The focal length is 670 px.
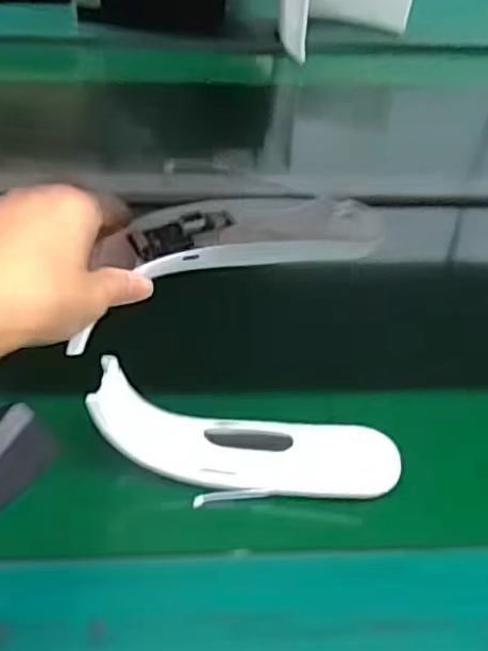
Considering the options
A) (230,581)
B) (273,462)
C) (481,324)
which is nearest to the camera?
(273,462)

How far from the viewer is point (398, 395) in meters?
1.045

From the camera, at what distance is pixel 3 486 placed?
0.263 metres

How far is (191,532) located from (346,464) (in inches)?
7.08

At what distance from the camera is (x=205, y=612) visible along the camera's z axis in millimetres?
541

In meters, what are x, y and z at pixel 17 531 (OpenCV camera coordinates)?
(-0.171, 0.156, 0.497)

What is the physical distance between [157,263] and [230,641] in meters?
0.344

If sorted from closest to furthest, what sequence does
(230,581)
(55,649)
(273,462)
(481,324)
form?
(273,462)
(55,649)
(230,581)
(481,324)

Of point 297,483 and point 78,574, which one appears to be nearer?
point 297,483

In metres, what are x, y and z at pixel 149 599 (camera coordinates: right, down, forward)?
(-0.077, 0.223, 0.538)

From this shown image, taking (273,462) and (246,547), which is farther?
(246,547)

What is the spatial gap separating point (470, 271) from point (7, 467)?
85.0cm

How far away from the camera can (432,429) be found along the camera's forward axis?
1.007 metres

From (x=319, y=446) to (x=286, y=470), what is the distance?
0.088 feet

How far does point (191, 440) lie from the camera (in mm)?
427

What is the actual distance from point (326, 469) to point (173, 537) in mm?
184

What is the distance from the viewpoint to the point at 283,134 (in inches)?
40.76

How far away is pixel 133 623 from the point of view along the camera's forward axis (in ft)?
1.720

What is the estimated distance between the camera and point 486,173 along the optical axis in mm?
1655

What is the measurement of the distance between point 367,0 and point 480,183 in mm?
765

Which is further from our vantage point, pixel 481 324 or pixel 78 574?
pixel 481 324

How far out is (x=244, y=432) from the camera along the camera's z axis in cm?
43.1

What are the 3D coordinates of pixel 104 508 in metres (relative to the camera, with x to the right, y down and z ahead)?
(-0.113, 0.149, 0.538)
